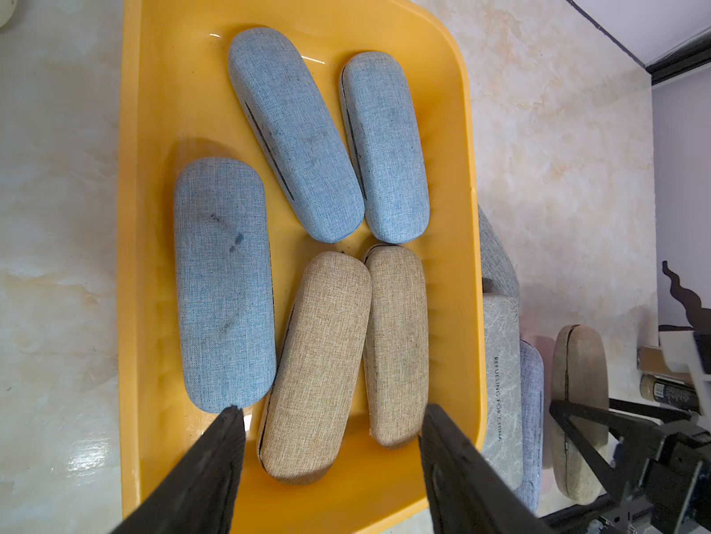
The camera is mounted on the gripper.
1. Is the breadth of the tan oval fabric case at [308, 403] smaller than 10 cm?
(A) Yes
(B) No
(A) Yes
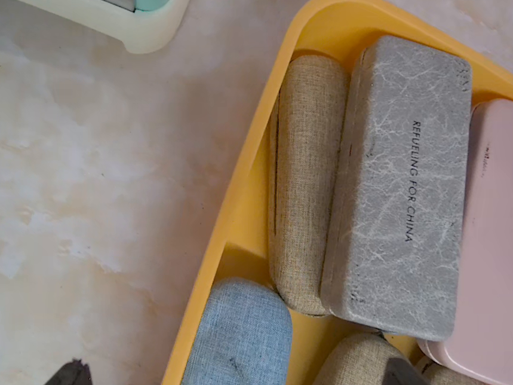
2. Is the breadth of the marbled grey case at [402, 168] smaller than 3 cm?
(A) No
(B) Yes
(A) No
